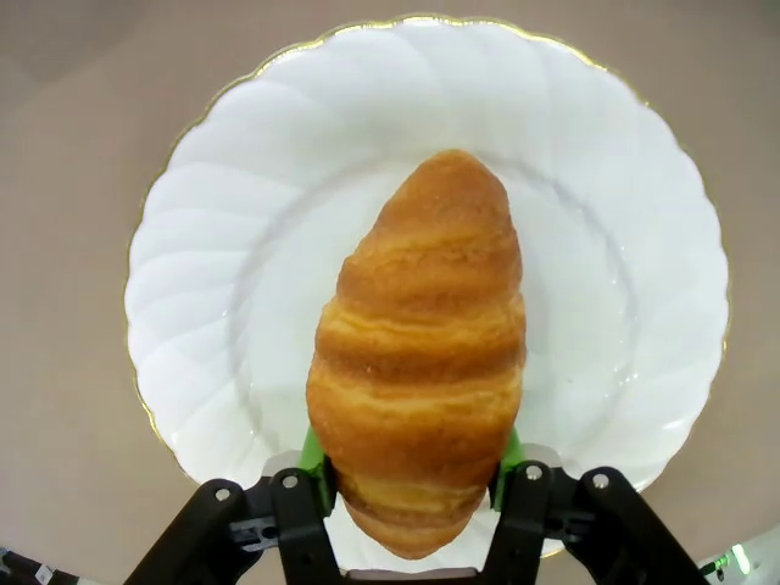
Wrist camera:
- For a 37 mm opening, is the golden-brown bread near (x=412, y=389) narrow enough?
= no
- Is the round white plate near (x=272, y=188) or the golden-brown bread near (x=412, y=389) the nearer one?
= golden-brown bread
